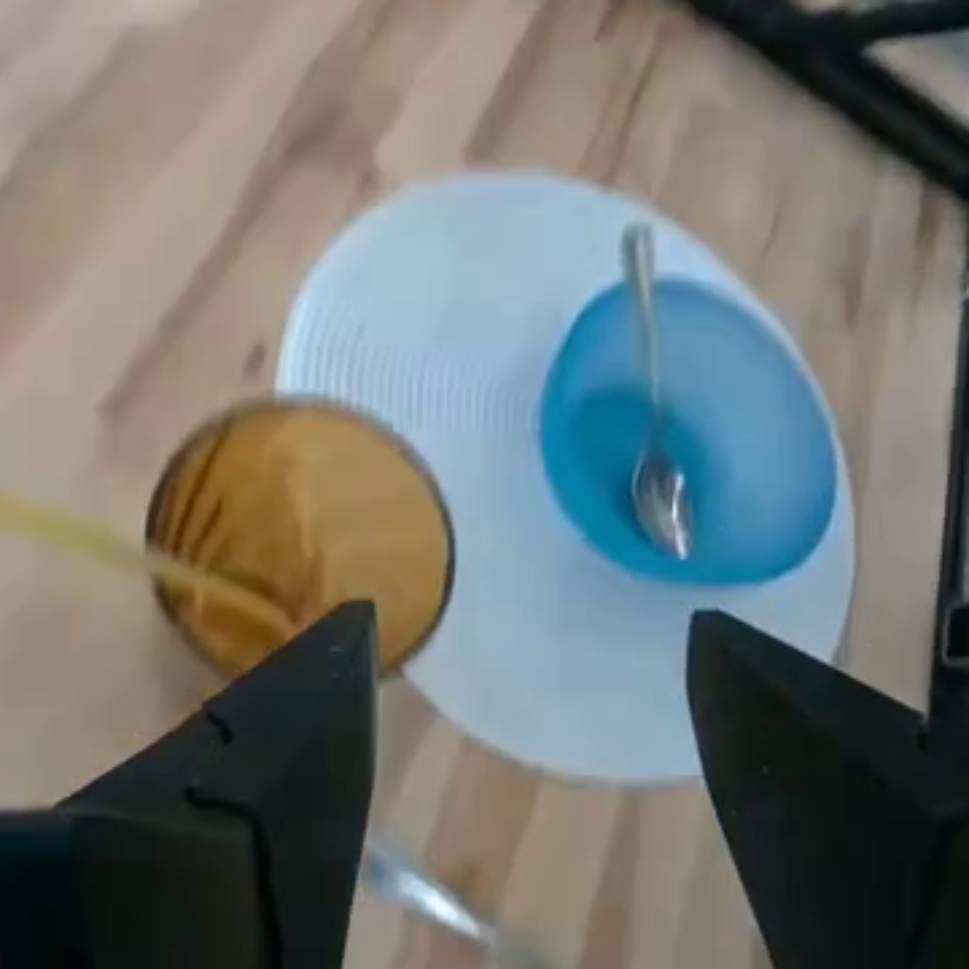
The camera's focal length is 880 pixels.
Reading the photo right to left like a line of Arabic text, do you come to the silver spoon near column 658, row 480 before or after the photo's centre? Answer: Before
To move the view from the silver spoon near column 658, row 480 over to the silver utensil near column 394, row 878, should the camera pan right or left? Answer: Left
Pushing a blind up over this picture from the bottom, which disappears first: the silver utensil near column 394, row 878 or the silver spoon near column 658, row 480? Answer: The silver utensil
